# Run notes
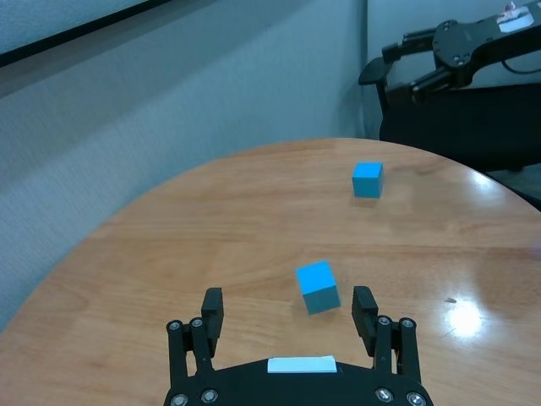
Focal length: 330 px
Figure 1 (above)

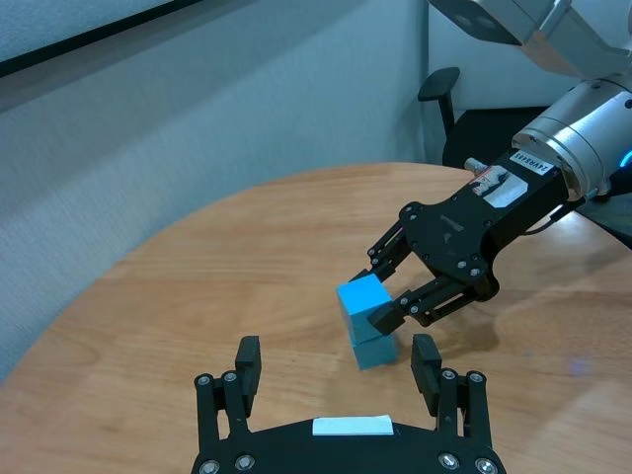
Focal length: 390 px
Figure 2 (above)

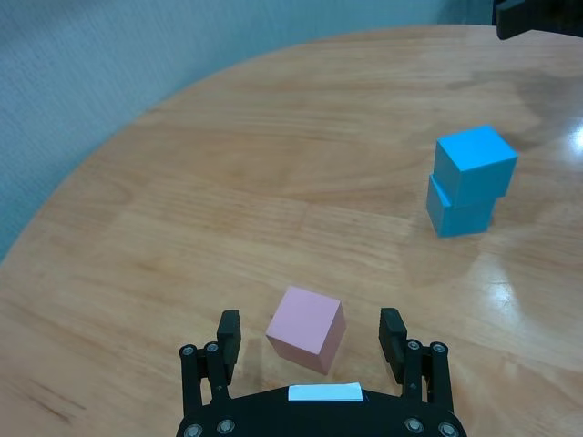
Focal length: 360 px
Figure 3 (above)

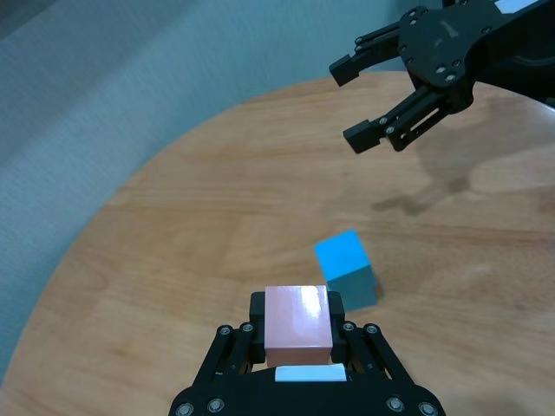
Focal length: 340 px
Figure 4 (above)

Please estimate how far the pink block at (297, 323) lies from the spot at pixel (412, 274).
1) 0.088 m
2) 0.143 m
2
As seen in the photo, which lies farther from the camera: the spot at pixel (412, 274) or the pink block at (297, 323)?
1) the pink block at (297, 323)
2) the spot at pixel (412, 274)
2
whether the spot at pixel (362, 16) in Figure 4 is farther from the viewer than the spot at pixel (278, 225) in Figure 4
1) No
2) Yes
2
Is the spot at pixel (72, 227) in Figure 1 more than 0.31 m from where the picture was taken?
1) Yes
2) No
1
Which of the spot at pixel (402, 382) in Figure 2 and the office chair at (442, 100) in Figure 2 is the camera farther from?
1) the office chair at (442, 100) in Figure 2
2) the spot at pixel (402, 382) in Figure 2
1
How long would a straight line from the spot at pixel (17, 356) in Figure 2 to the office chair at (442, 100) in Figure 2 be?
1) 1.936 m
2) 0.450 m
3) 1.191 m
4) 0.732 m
3
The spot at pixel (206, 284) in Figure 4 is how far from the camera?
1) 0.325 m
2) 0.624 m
1
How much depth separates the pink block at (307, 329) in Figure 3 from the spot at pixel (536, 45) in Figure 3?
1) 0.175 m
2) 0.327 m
1
